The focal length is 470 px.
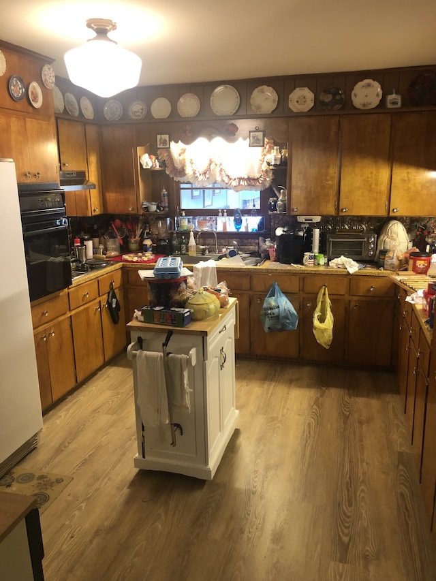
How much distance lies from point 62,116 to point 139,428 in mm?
2731

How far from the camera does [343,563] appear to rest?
2.08 m

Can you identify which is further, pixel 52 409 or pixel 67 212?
pixel 67 212

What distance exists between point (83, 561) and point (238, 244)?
321 cm

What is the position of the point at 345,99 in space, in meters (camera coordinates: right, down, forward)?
(1.08, -1.63, 3.99)

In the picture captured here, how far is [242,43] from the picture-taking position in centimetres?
306

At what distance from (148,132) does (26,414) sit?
280 centimetres

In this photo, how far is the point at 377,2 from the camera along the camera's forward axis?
7.81 feet

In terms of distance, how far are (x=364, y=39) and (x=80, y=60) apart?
5.99 ft

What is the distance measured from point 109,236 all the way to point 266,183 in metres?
1.70

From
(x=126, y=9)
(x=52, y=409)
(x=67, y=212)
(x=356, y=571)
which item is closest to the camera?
(x=356, y=571)

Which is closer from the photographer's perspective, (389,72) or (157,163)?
(389,72)

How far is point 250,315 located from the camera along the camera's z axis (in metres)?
4.25

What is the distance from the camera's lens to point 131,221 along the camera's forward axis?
4.88m

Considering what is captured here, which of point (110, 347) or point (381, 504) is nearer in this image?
point (381, 504)

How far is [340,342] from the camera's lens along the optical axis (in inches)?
161

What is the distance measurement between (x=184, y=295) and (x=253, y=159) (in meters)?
2.28

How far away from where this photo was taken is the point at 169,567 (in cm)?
207

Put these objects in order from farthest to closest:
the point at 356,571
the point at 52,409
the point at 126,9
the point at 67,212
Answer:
the point at 67,212 → the point at 52,409 → the point at 126,9 → the point at 356,571

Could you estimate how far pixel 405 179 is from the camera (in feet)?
12.8

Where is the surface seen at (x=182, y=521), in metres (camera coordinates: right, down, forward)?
(-0.18, 1.16, 2.34)

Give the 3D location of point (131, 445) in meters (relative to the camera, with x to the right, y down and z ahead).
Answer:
(-0.56, 1.00, 3.03)

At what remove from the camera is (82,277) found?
3.75 m
